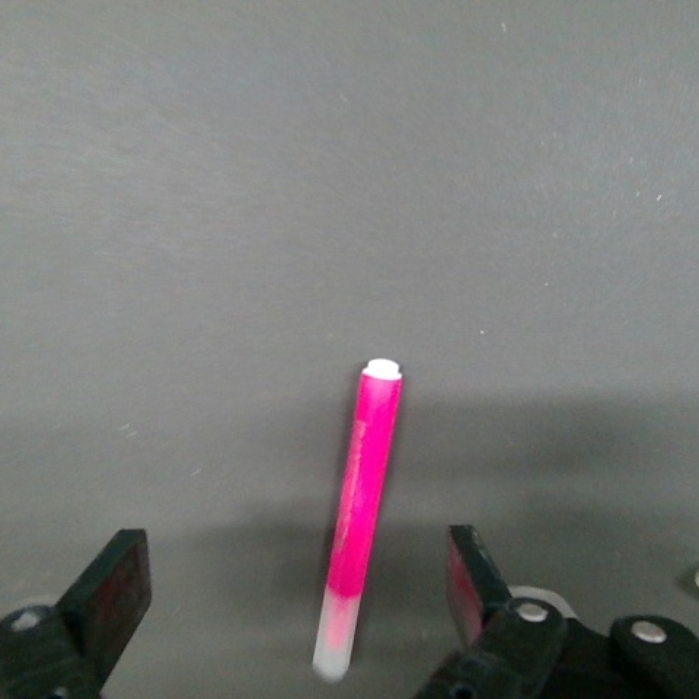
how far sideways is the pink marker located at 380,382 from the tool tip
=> 28 millimetres right
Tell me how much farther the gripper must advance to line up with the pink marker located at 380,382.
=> 61 millimetres
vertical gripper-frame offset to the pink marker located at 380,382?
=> 47 millimetres up
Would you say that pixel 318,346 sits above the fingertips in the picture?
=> yes
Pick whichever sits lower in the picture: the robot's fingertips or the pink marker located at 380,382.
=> the robot's fingertips
